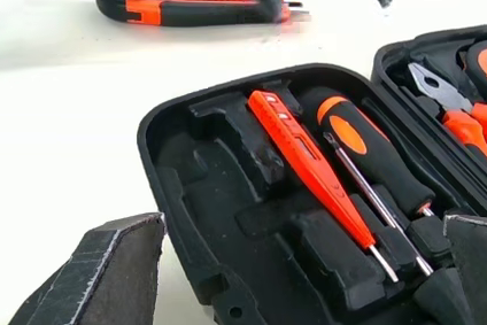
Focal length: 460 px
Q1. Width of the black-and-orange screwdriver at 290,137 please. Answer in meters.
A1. It's about 0.014 m across.

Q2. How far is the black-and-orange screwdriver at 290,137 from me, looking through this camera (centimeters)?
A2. Depth: 23.0 cm.

